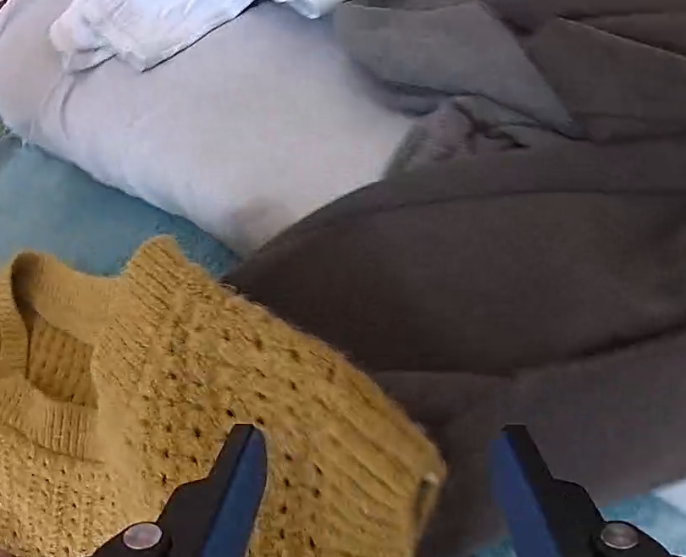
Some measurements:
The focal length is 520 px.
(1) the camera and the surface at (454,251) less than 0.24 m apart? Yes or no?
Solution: yes
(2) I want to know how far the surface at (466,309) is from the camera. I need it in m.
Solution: ~0.168 m
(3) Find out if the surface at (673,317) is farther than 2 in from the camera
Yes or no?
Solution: yes
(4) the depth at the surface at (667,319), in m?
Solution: ~0.136 m
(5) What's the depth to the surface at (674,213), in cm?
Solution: ~14.9 cm
